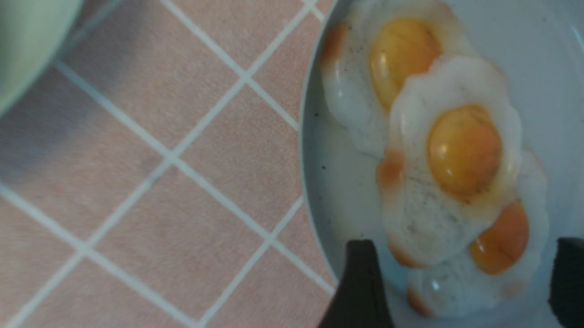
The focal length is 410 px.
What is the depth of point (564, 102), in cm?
20.8
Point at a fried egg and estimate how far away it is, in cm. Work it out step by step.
Location: (449, 166)
Edge pixels: (428, 266), (471, 57)
Apparent span = √((471 − 428)² + (266 − 57)²) = 213 px
Actual span ≈ 8.9 cm
Depth = focal length × actual span ÷ apparent span = 410 × 8.9 ÷ 213 = 17.1 cm
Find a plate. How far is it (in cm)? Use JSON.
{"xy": [526, 32], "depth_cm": 19.8}
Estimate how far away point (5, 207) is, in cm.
12.3
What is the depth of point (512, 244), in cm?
19.2
